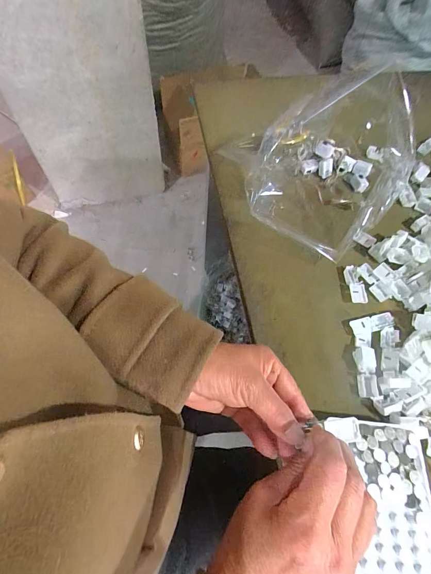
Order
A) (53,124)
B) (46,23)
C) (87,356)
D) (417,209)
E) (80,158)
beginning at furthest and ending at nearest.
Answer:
(80,158) > (53,124) > (46,23) > (417,209) > (87,356)

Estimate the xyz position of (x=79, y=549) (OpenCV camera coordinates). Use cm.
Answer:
(-6.6, 12.7, 14.8)

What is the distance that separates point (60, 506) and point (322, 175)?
0.512 meters

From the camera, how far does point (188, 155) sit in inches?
50.83

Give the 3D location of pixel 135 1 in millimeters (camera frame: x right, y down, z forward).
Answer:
(-186, -661, 708)

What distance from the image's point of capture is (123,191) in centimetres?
123.6

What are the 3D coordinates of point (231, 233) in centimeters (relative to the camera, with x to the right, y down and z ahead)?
(2.4, -7.8, 44.5)

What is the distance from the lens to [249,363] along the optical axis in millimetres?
259

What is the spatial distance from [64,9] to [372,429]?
3.323ft

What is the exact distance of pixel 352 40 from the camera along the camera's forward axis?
5.025 feet

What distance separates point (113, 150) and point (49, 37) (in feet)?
1.180

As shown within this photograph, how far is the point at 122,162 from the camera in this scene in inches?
44.53

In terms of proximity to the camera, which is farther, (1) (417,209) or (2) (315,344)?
(1) (417,209)

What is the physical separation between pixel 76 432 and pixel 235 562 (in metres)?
0.137

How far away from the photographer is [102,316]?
247 mm

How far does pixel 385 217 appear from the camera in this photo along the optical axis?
19.33 inches

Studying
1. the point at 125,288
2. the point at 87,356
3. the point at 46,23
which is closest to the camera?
the point at 87,356

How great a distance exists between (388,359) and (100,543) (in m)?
0.346

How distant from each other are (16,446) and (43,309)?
89 mm

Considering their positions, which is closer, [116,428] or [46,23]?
[116,428]

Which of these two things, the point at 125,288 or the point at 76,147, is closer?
the point at 125,288

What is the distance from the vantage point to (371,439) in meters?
0.299

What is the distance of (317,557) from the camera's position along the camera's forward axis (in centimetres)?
17.7
